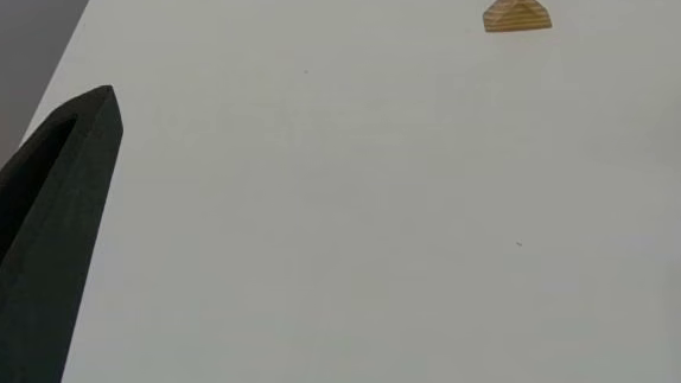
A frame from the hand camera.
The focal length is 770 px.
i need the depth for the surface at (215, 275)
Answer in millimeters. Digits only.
414

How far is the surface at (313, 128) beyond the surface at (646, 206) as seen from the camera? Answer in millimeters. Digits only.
77

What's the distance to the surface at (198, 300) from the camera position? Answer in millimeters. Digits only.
404

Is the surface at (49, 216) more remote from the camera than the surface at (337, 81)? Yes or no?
no

